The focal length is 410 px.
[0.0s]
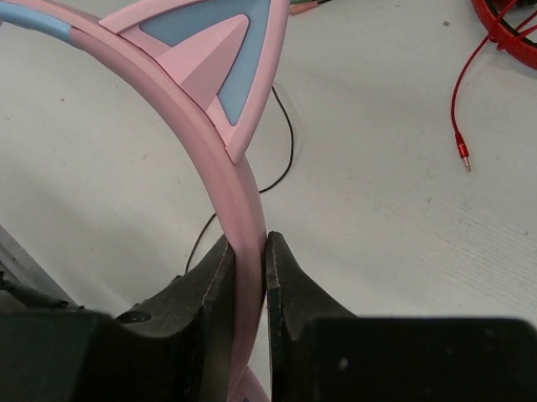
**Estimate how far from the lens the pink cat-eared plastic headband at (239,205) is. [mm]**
120 millimetres.

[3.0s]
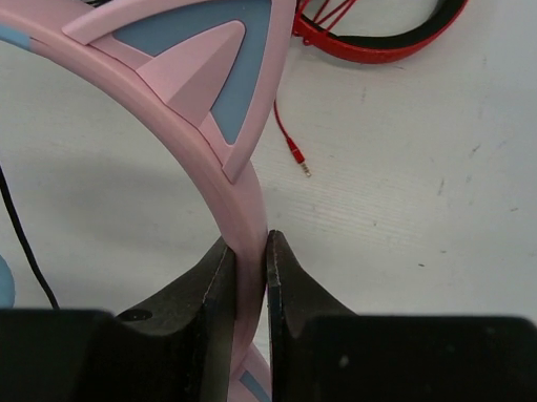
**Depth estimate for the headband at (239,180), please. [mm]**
120 millimetres.

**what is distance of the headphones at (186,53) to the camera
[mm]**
102 millimetres.

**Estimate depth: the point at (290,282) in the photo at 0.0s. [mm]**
97 millimetres.

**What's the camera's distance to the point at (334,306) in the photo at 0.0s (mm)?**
85 millimetres.

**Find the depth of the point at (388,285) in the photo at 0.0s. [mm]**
377 millimetres.

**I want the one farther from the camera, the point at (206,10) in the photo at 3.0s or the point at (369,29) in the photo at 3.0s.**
The point at (369,29) in the photo at 3.0s.

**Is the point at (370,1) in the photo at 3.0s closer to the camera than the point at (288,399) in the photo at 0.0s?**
Nope.

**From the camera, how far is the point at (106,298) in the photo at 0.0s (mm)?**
504 millimetres.

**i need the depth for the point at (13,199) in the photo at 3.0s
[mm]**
372 millimetres.

